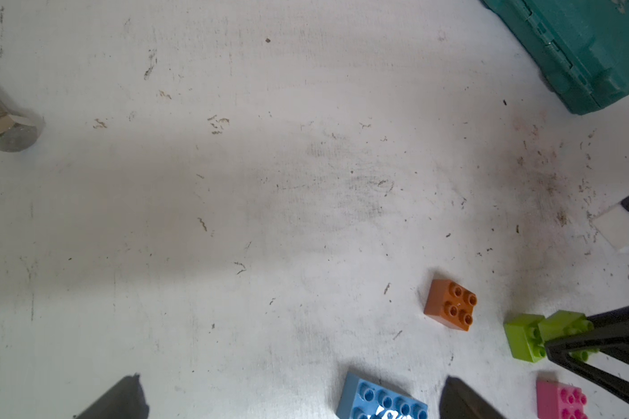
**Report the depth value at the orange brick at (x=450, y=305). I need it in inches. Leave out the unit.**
9.9

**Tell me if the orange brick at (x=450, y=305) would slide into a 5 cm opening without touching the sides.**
yes

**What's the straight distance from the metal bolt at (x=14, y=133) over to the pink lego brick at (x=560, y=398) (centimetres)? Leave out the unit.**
48.0

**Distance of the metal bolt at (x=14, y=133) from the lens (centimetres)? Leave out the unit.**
18.8

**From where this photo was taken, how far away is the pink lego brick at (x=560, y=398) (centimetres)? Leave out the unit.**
27.7

